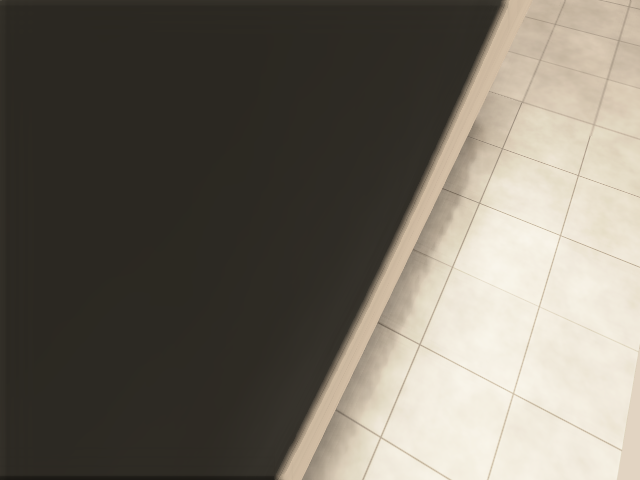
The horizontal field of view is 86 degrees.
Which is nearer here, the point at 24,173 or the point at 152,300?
the point at 24,173

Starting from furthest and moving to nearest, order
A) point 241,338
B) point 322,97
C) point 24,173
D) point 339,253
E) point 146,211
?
1. point 339,253
2. point 241,338
3. point 322,97
4. point 146,211
5. point 24,173

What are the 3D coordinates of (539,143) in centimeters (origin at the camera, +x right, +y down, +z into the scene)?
(91.6, -40.3, 144.3)

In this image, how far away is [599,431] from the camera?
99.2cm

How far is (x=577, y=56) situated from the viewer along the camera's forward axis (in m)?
1.66

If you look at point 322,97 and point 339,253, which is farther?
point 339,253

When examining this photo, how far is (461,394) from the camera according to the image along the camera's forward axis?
1049 mm

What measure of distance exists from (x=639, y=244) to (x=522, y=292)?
0.48m

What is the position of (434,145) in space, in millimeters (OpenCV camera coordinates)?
(233, -193, 705)

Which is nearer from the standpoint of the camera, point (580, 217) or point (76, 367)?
point (76, 367)

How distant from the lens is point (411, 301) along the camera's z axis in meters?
1.18

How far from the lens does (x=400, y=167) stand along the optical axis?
388 mm

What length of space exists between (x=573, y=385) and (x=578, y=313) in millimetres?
234

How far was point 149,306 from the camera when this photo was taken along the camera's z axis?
0.281 feet

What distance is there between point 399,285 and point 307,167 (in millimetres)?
1119

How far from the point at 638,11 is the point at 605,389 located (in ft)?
6.39

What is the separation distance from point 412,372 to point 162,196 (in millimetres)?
1141

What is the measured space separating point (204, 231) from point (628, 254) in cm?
158.5

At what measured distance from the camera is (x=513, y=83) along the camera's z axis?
1598 millimetres

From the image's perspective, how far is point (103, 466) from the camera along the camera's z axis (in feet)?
0.32

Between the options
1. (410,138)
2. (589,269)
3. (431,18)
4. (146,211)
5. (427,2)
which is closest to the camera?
(146,211)

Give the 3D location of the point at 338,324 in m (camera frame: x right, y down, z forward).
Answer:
(0.028, 0.128, 0.526)

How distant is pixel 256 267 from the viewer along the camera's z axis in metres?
0.14
